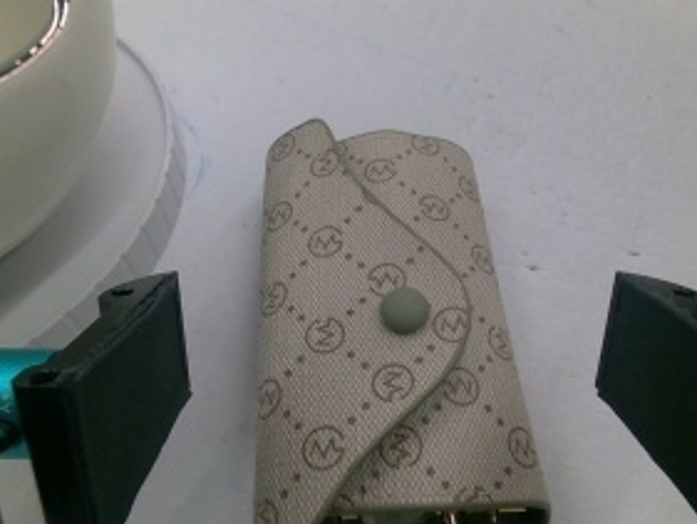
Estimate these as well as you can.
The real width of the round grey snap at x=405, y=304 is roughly 1.0cm.
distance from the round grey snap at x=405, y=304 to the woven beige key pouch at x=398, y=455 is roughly 3.1cm
